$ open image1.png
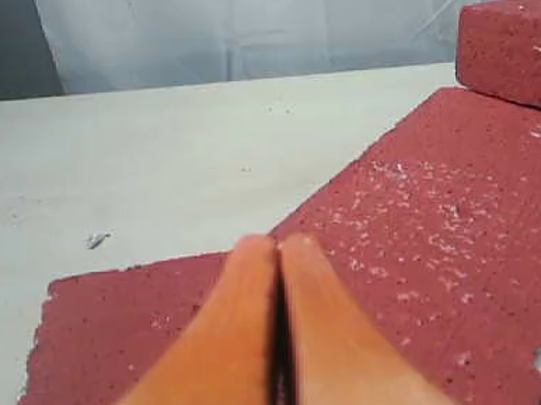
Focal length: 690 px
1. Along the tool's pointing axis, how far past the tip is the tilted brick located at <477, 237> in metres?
I'd say 0.142 m.
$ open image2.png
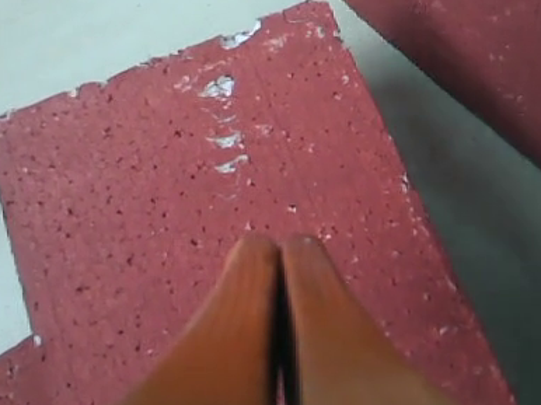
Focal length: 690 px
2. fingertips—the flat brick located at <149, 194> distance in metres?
The flat brick located at <149, 194> is 0.099 m away.
